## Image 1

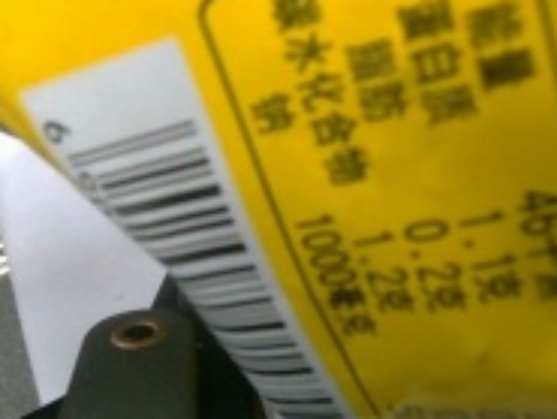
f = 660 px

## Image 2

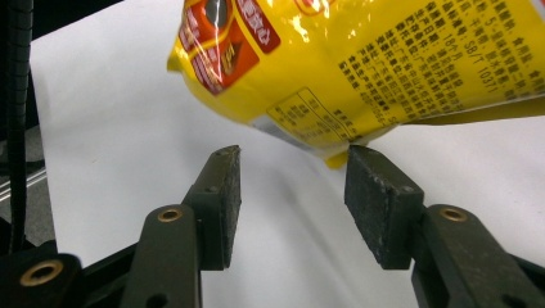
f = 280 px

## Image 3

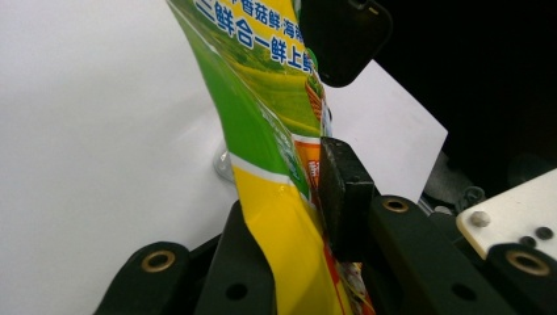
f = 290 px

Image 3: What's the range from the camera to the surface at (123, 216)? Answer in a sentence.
The distance between the lens and the surface at (123, 216) is 221mm.

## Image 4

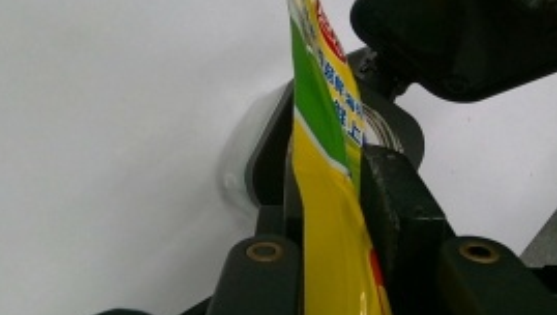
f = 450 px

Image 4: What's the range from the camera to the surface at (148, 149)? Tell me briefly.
Measured from the camera, the surface at (148, 149) is 253mm away.

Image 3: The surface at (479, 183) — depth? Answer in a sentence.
The distance from the camera to the surface at (479, 183) is 1389mm.

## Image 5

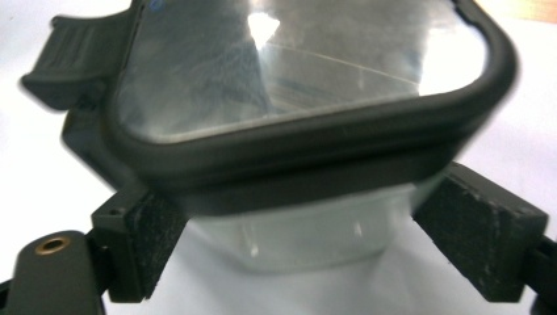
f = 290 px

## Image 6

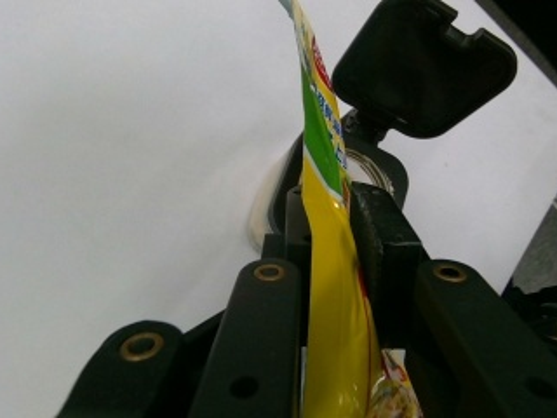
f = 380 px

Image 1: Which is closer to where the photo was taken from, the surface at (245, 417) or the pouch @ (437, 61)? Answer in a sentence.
Between the surface at (245, 417) and the pouch @ (437, 61), the lens is nearest to the pouch @ (437, 61).

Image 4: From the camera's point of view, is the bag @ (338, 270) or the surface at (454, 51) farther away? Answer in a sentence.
Out of the surface at (454, 51) and the bag @ (338, 270), the one further from the camera is the surface at (454, 51).

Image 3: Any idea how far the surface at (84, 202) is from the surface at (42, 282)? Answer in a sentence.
Taking depth into account, the surface at (84, 202) and the surface at (42, 282) are 56mm apart.

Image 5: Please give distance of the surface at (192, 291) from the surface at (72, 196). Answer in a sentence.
The segment joining the surface at (192, 291) and the surface at (72, 196) has a length of 87mm.

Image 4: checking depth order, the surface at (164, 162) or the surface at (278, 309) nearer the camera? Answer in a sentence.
In the depth comparison of the surface at (164, 162) and the surface at (278, 309), the closer one is the surface at (278, 309).

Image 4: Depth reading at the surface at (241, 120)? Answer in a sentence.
The range from the camera to the surface at (241, 120) is 271mm.

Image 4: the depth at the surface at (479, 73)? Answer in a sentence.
The surface at (479, 73) has a depth from the camera of 184mm.

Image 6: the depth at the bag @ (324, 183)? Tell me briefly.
The bag @ (324, 183) is at a depth of 100mm.

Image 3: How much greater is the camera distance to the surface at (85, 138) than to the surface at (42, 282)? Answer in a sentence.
Compared with the surface at (42, 282), the surface at (85, 138) is farther from the lens by 50mm.

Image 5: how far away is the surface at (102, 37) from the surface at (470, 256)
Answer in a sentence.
The vector from the surface at (470, 256) to the surface at (102, 37) has a length of 100mm.

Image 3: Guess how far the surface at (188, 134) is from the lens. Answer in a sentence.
The camera sees the surface at (188, 134) at a depth of 276mm.

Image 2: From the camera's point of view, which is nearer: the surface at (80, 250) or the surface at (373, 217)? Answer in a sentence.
Of the two, the surface at (80, 250) and the surface at (373, 217), the one nearest the camera is the surface at (373, 217).

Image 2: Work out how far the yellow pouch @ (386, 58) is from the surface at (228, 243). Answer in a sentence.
The actual distance between the yellow pouch @ (386, 58) and the surface at (228, 243) is close to 71mm.

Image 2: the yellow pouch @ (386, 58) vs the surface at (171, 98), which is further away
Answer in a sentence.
As for the yellow pouch @ (386, 58) and the surface at (171, 98), the farther away is the surface at (171, 98).

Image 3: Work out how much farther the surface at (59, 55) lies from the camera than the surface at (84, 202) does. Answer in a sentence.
Relative to the surface at (84, 202), the surface at (59, 55) is further back by 43mm.

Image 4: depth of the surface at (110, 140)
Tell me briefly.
From the lens, the surface at (110, 140) is about 247mm away.

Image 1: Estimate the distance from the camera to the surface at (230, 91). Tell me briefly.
The camera is separated from the surface at (230, 91) by 50mm.

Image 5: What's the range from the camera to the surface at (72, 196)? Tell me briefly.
The surface at (72, 196) appears at a camera distance of 148mm.

